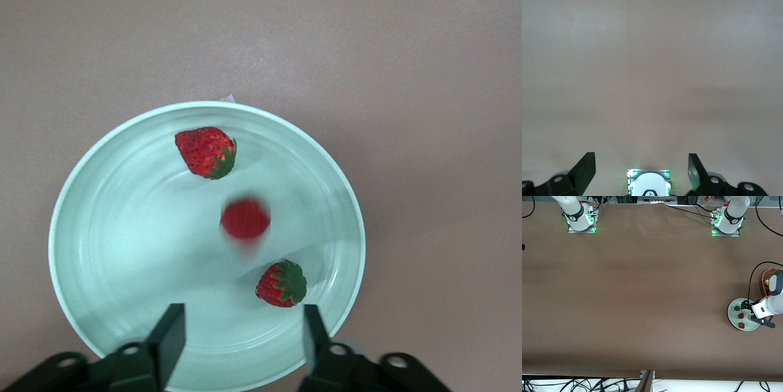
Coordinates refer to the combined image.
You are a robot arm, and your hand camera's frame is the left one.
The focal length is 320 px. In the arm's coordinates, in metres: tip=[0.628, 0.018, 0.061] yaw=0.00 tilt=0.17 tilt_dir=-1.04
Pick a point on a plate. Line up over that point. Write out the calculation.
Plate: at (91, 204)
Going straight down, the gripper lands at: (241, 266)
Gap right in the picture ≈ -0.090 m
Gap up in the picture ≈ 0.052 m
Picture right, in the arm's axes = (cos(yaw), sin(yaw)) = (cos(0.00), sin(0.00)) = (1.000, 0.000)
Picture up, in the arm's axes = (-sin(yaw), cos(yaw)) = (0.000, 1.000)
Move = gap right × picture right + gap up × picture up = -0.090 × (1.000, 0.000) + 0.052 × (0.000, 1.000) = (-0.090, 0.052) m
New position = tip + move = (0.628, 0.018) + (-0.090, 0.052) = (0.538, 0.070) m
Distance to move = √((-0.090)² + 0.052²) = 0.104 m
Lined up already (within 0.02 m)? 0.104 ≥ 0.02, so no
